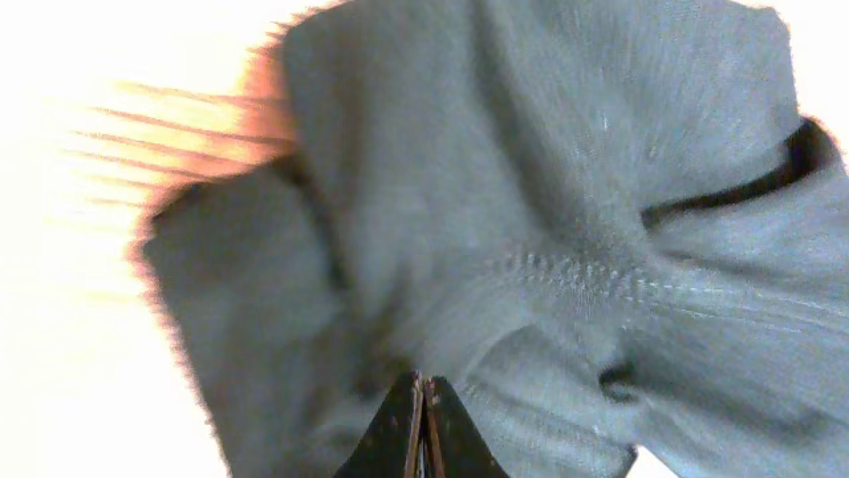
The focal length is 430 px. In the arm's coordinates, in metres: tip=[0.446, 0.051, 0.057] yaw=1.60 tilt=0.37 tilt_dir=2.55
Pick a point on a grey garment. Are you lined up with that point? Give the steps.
Grey garment: pixel (422, 243)
Where the gripper would land: (383, 303)
Error right in the image ≈ 0.005 m
Error up in the image ≈ 0.030 m
Image right, in the arm's axes = (cos(yaw), sin(yaw)) = (cos(1.60), sin(1.60)) = (-0.029, 1.000)
Image up, in the arm's axes = (-sin(yaw), cos(yaw)) = (-1.000, -0.029)
Move = error right * image right + error up * image up = 0.005 * (-0.029, 1.000) + 0.030 * (-1.000, -0.029) = (-0.030, 0.004) m
Target = tip + move = (0.446, 0.051) + (-0.030, 0.004) = (0.416, 0.055) m
Distance to move = sqrt((-0.030)^2 + 0.004^2) = 0.030 m
Lined up (within 0.02 m)? 0.030 >= 0.02, so no
